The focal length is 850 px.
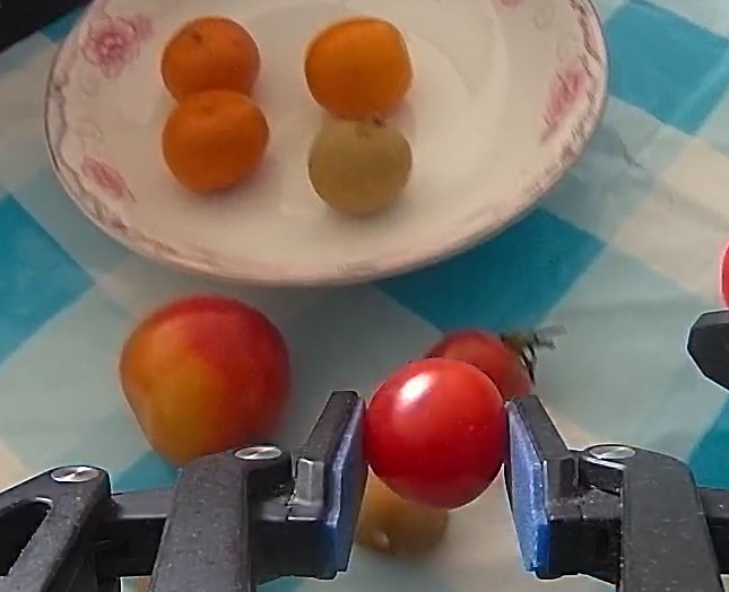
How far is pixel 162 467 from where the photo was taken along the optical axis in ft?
0.709

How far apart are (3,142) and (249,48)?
10.1 cm

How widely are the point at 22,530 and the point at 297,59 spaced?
0.743ft

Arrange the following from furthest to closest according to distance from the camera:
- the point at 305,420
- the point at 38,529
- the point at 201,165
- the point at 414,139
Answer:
the point at 414,139 → the point at 201,165 → the point at 305,420 → the point at 38,529

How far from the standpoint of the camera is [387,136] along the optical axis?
234 mm

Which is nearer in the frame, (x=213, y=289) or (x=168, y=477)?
(x=168, y=477)

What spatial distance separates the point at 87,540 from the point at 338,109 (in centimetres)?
19.0

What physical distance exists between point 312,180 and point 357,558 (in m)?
0.104

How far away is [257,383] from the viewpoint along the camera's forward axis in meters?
0.197

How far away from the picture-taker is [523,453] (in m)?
0.121

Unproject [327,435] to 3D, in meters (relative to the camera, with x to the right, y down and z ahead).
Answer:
(-0.006, 0.021, 0.124)

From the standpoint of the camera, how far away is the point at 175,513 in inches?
3.69

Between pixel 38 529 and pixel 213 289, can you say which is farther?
pixel 213 289

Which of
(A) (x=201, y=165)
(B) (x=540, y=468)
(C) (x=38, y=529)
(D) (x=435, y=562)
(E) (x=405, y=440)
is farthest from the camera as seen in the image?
(A) (x=201, y=165)

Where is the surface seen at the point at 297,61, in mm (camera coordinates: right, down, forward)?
(-24, -81, 286)

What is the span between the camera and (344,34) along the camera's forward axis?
0.826ft

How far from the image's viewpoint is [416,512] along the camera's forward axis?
0.617 feet

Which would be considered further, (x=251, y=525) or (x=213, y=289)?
(x=213, y=289)

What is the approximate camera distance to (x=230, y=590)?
78 millimetres

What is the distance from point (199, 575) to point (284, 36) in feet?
0.804

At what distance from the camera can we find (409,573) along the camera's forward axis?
19.7 cm

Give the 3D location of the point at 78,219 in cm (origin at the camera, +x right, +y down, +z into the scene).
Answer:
(-9.4, -2.3, 26.5)

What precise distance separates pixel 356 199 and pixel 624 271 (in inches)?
3.16
